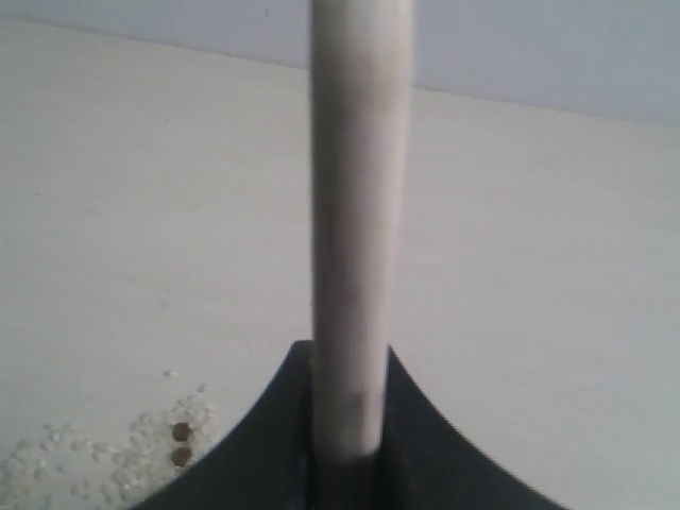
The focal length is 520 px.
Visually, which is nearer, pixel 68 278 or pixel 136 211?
pixel 68 278

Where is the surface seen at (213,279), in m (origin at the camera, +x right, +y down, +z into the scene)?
(-0.069, 0.025, 0.288)

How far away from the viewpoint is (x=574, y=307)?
1.014 feet

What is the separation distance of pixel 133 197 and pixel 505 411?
0.810ft

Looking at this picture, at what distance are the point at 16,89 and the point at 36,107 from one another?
31 mm

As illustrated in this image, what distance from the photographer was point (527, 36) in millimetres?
444

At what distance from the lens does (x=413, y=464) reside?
0.072 m

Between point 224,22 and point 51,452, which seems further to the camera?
point 224,22

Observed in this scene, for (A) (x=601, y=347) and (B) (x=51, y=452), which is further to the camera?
(A) (x=601, y=347)

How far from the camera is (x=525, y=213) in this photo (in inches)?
14.69

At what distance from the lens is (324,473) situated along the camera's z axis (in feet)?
0.279

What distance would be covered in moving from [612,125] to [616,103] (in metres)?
0.020

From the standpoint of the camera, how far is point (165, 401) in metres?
0.235

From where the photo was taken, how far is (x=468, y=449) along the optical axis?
0.077m

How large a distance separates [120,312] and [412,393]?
0.695ft

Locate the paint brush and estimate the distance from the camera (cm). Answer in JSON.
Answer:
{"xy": [359, 191], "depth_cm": 6.5}

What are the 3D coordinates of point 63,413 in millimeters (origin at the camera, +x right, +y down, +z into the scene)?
(-118, 77, 226)

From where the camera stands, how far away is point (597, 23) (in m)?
0.429
